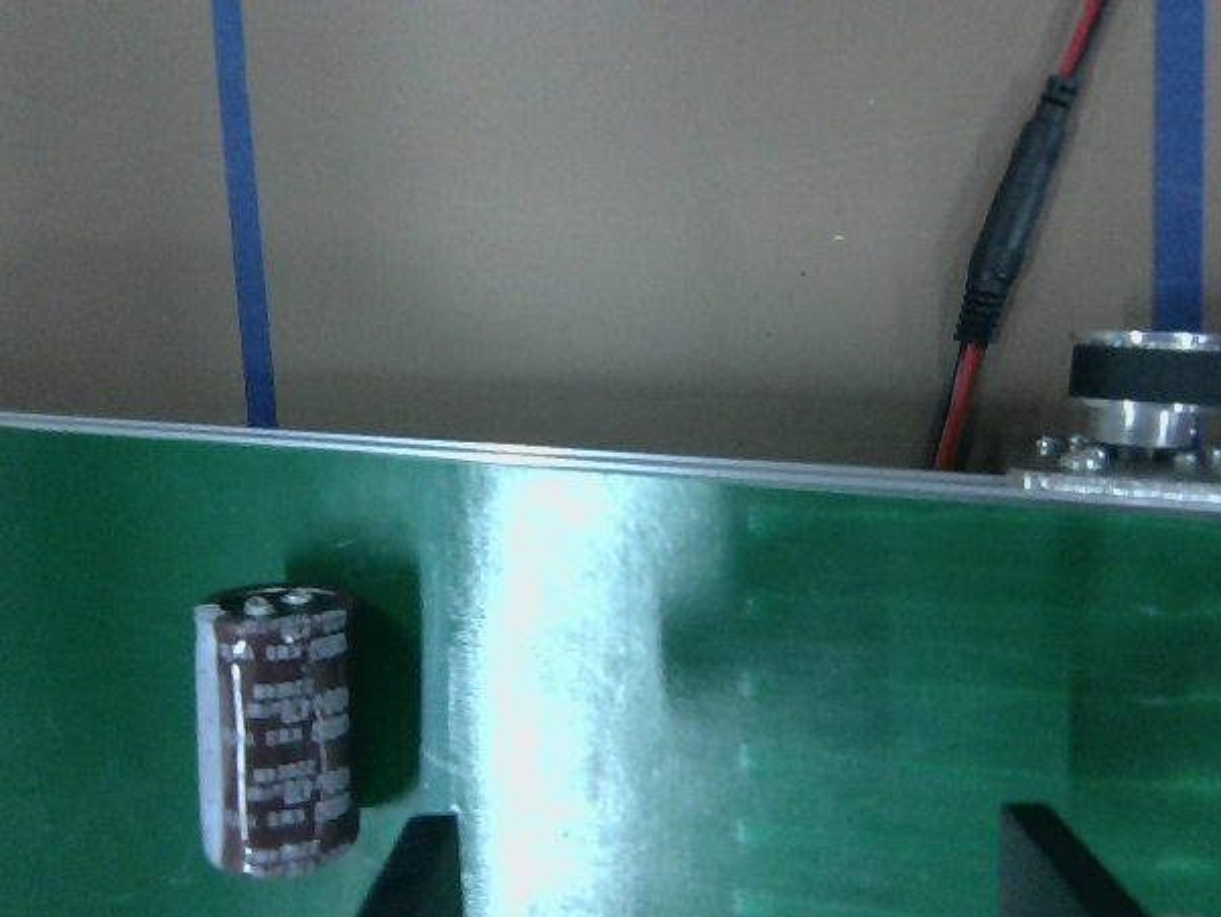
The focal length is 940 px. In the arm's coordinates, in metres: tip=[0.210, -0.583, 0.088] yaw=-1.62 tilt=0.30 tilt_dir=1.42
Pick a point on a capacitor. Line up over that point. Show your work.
Capacitor: pixel (276, 806)
Going straight down, the gripper lands at: (750, 784)
Error right in the image ≈ -0.095 m
Error up in the image ≈ -0.007 m
Image right, in the arm's axes = (cos(yaw), sin(yaw)) = (cos(-1.62), sin(-1.62)) = (-0.049, -0.999)
Image up, in the arm's axes = (-sin(yaw), cos(yaw)) = (0.999, -0.049)
Move = error right * image right + error up * image up = -0.095 * (-0.049, -0.999) + (-0.007) * (0.999, -0.049) = (-0.002, 0.095) m
Target = tip + move = (0.210, -0.583) + (-0.002, 0.095) = (0.208, -0.488) m
Length of the move = sqrt((-0.002)^2 + 0.095^2) = 0.095 m
Lined up already (within 0.02 m)? 0.095 >= 0.02, so no
